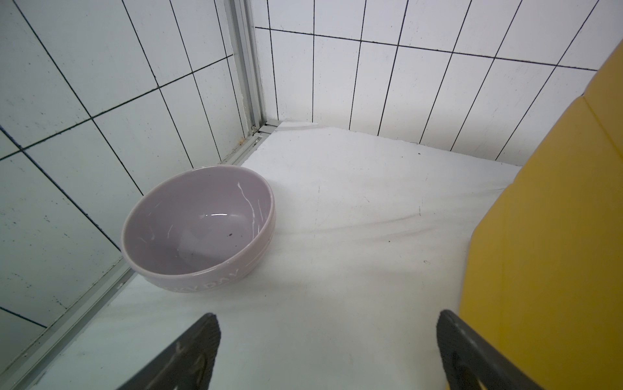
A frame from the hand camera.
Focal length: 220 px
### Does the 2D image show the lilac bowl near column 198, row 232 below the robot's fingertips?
No

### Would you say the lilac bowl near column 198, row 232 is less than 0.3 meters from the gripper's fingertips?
Yes

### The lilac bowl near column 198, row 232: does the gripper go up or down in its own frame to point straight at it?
Down

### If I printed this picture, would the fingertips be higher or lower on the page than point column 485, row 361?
Higher

